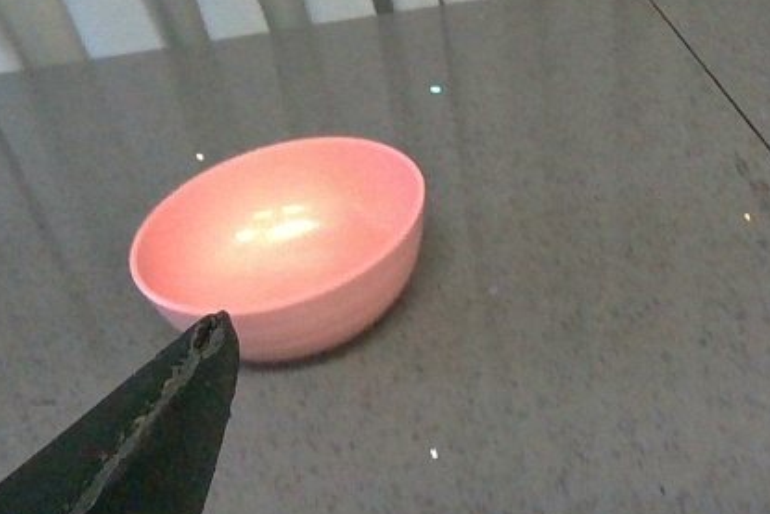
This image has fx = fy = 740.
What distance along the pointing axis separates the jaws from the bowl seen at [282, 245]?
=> 24 centimetres.
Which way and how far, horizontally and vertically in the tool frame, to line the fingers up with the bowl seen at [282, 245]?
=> Left: 10 centimetres; down: 17 centimetres.
